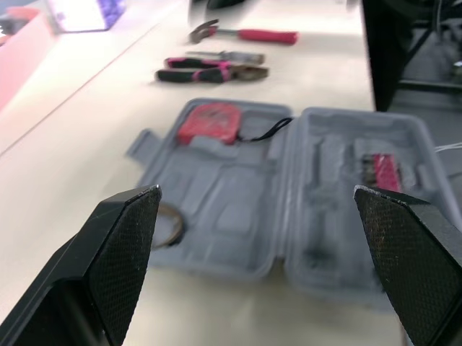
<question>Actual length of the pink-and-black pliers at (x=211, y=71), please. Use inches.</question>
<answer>5.8 inches.</answer>
